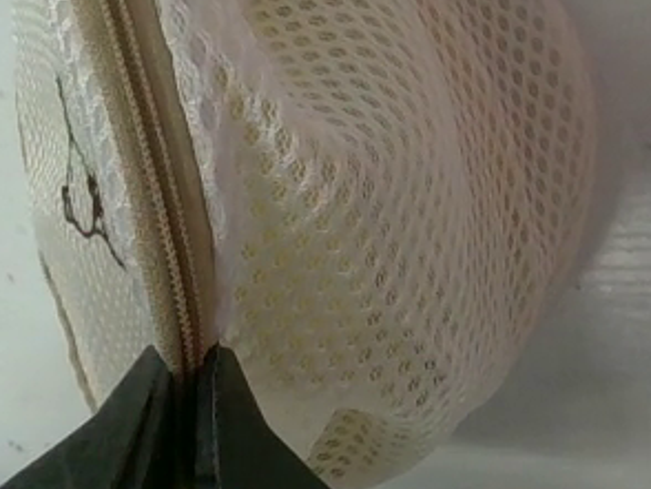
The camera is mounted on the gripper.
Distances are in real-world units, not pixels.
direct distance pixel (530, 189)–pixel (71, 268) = 10 cm
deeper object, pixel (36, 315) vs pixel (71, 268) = Pixel (36, 315)
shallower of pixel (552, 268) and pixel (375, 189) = Pixel (375, 189)
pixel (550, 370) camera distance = 25 cm
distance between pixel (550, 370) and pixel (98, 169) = 16 cm
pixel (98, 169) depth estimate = 13 cm
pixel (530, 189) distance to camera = 20 cm
